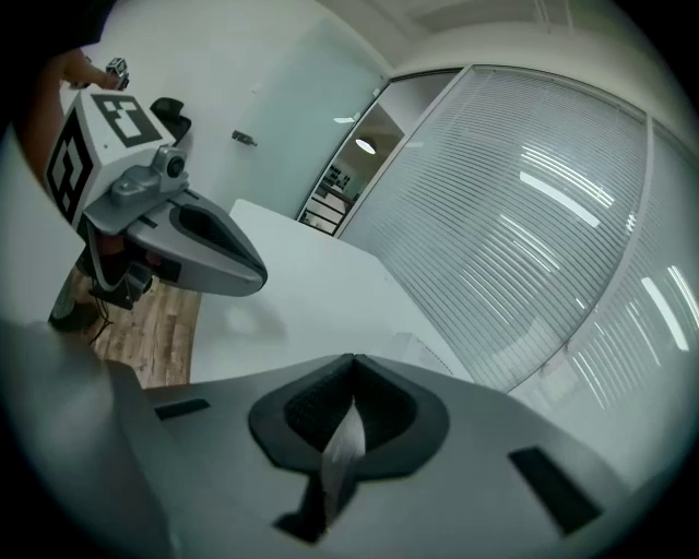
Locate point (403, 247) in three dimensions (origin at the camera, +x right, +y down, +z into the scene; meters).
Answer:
(0.215, -0.117, 0.680)

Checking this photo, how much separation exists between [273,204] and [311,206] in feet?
1.629

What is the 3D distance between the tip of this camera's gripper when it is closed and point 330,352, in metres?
0.122

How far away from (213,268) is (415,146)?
0.993 meters

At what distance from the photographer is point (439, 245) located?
57.1 centimetres

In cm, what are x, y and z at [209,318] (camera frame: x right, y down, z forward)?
(-15.6, 4.7, 14.1)

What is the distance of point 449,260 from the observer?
53.7cm

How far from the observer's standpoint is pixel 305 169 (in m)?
1.359

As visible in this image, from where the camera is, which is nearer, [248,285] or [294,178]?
[248,285]

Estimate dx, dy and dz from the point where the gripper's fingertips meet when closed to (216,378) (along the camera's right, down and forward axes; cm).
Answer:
(-11.5, 4.0, 0.0)

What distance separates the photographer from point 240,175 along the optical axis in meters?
1.122

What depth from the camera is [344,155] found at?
211.2 centimetres

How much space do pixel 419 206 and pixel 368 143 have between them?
2.230 m

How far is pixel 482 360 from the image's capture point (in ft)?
1.294

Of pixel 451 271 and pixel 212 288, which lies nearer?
pixel 212 288

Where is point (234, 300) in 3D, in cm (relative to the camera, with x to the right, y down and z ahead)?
(-14.8, 3.3, 17.7)

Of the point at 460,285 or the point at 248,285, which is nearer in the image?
the point at 248,285

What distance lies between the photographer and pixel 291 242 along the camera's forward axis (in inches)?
14.92

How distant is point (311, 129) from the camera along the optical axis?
112.7 centimetres

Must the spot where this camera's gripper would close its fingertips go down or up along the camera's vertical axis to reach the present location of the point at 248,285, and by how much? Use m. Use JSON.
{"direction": "up", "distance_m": 0.045}

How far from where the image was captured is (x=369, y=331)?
30.3 cm

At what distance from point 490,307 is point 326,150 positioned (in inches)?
66.72

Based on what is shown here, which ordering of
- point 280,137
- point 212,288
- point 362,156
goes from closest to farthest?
point 212,288, point 280,137, point 362,156

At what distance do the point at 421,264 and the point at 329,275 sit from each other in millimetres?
400

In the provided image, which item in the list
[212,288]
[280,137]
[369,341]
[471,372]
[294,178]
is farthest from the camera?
[294,178]

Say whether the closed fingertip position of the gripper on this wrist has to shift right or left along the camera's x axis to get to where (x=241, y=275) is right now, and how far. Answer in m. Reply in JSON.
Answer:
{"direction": "left", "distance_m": 0.069}

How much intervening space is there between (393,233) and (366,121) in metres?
2.321
